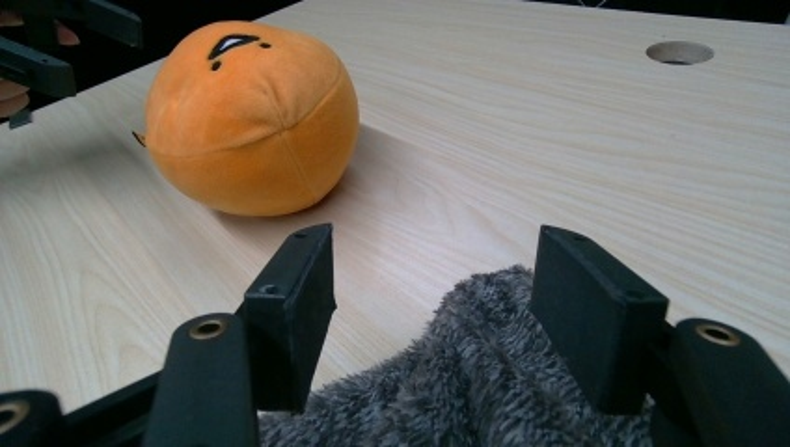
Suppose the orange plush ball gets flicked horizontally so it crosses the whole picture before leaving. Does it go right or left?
Right.
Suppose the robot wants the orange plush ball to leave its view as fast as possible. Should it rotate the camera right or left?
Right.
